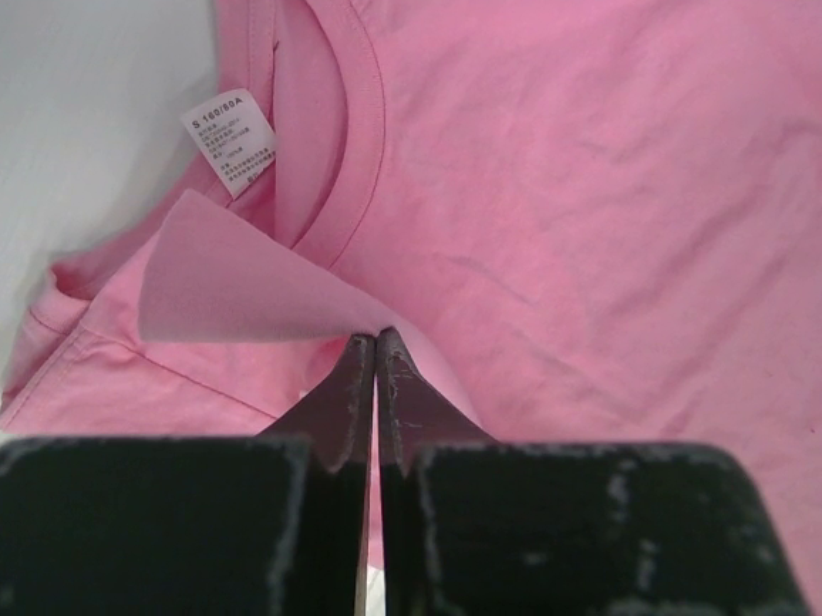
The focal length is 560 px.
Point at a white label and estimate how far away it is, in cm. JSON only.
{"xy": [231, 131], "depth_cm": 23.1}
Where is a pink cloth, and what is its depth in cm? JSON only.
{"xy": [553, 167], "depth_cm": 26.9}
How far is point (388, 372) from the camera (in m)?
0.112
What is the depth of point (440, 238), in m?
0.263
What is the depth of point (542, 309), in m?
0.279
